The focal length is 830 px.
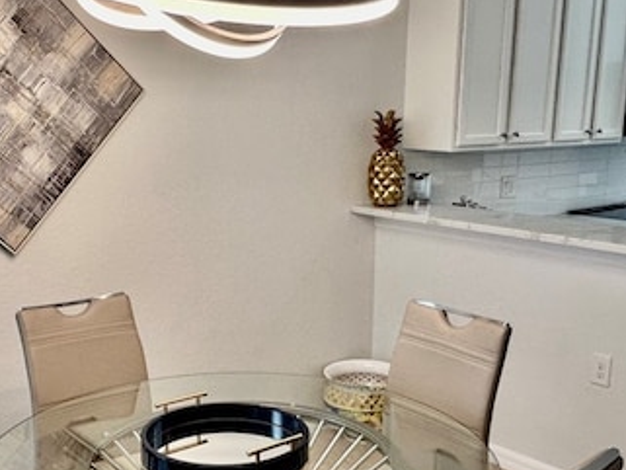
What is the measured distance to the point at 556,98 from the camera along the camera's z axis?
406cm

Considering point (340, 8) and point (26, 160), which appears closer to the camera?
point (340, 8)

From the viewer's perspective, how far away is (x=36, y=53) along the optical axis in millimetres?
2722

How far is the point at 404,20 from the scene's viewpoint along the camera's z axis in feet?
12.5

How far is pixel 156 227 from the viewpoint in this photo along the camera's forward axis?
3.09 m

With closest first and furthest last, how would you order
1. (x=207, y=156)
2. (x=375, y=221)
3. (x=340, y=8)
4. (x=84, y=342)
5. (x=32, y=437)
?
(x=340, y=8) < (x=32, y=437) < (x=84, y=342) < (x=207, y=156) < (x=375, y=221)

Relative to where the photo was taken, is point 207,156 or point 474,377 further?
point 207,156

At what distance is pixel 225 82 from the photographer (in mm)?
3237

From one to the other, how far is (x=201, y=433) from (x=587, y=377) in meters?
1.76

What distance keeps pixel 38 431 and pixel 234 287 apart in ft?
4.53

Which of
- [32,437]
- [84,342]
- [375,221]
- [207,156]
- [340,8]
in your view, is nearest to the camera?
[340,8]

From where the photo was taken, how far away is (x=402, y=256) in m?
3.74

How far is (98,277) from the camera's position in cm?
295

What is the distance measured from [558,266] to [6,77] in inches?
80.8

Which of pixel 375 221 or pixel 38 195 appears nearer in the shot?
pixel 38 195

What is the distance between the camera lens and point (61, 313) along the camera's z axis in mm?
2417

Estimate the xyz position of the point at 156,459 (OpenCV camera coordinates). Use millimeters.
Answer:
(-328, 471, 1695)

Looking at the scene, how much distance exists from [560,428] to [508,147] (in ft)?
4.38

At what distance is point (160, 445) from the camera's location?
5.95 feet

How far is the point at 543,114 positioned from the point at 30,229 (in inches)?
96.8

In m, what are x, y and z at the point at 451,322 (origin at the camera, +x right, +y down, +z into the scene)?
(0.39, 0.25, 2.38)

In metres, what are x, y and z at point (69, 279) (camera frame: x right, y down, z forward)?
(-0.86, 0.16, 2.88)

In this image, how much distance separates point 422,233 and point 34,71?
5.73 feet
